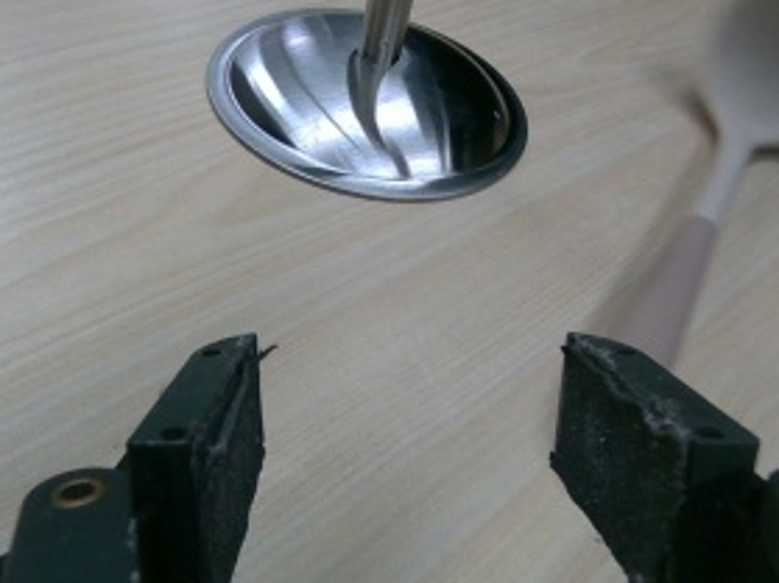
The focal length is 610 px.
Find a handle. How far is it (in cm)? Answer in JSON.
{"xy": [651, 324], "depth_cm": 23.2}
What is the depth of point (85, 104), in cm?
24.7
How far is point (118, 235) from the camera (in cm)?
20.9
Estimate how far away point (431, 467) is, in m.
0.18
